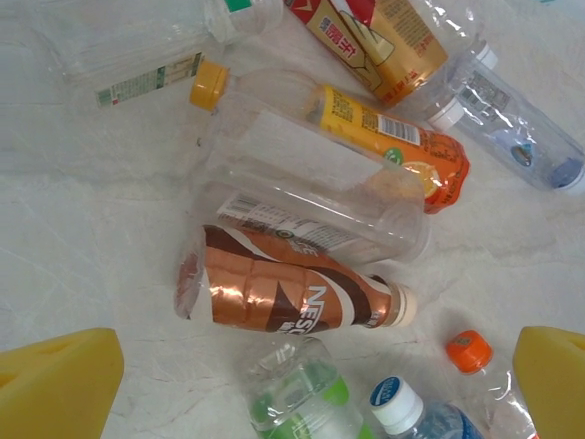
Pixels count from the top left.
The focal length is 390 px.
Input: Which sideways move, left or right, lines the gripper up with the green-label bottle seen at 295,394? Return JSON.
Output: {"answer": "left"}
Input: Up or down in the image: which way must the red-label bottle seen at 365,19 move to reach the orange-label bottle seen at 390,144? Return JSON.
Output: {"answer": "down"}
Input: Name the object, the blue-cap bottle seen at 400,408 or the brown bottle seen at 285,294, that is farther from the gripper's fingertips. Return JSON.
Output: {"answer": "blue-cap bottle"}
